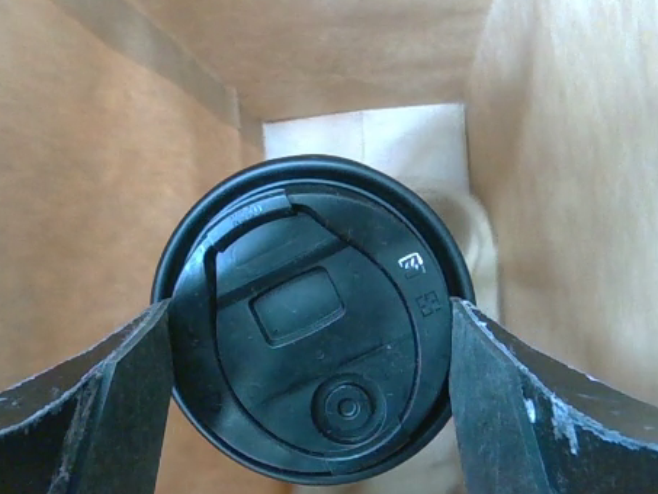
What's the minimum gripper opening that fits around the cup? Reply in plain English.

Maybe 7.5 cm.

